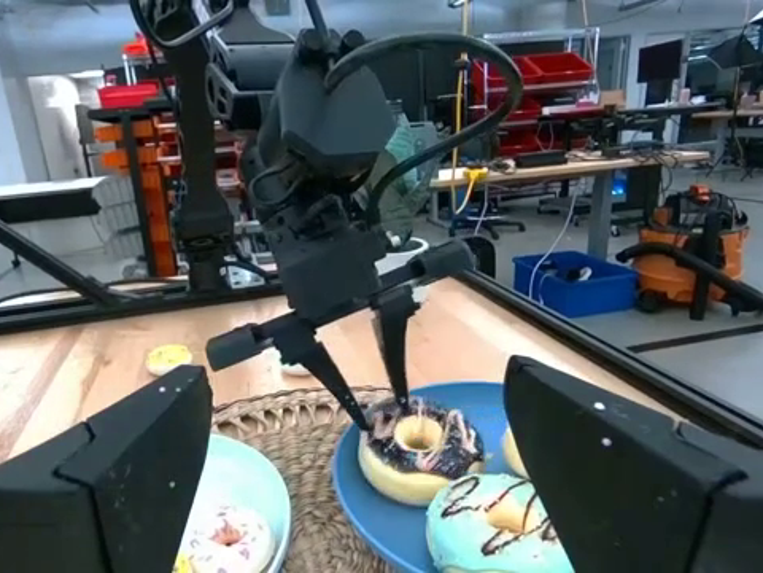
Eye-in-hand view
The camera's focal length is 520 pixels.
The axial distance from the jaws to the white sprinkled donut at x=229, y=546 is 0.117 m.
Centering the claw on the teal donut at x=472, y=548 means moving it 0.066 m to the right and 0.146 m down.
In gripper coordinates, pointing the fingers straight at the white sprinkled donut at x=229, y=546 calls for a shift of 0.056 m to the left and 0.174 m down.
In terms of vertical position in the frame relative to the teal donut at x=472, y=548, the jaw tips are further up.
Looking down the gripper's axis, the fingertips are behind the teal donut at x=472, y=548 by 0.090 m.
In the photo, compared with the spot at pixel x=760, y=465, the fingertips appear higher.
